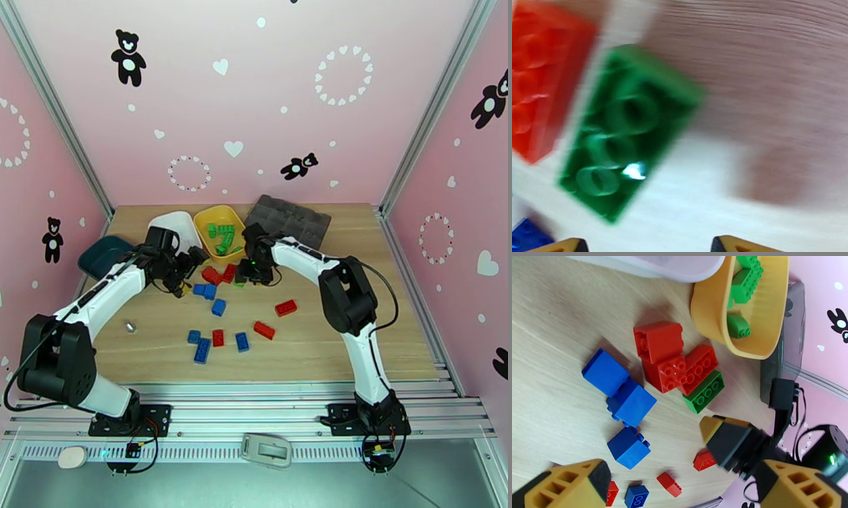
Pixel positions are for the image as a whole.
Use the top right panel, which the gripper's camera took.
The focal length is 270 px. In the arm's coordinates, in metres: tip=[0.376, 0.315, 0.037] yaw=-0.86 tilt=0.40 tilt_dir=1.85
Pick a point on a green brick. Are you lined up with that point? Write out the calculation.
Green brick: pixel (627, 131)
Going straight down, the gripper lands at: (674, 207)
Offset right in the picture ≈ -0.010 m
Offset up in the picture ≈ 0.045 m
Picture right, in the arm's axes = (cos(yaw), sin(yaw)) = (cos(-0.86), sin(-0.86)) = (0.652, -0.758)
Picture up, in the arm's axes = (-sin(yaw), cos(yaw)) = (0.758, 0.652)
Move = offset right × picture right + offset up × picture up = -0.010 × (0.652, -0.758) + 0.045 × (0.758, 0.652) = (0.028, 0.037) m
New position = tip + move = (0.376, 0.315) + (0.028, 0.037) = (0.404, 0.352) m
Distance to move = √(0.028² + 0.037²) = 0.046 m
Lined up (within 0.02 m)? 0.046 ≥ 0.02, so no
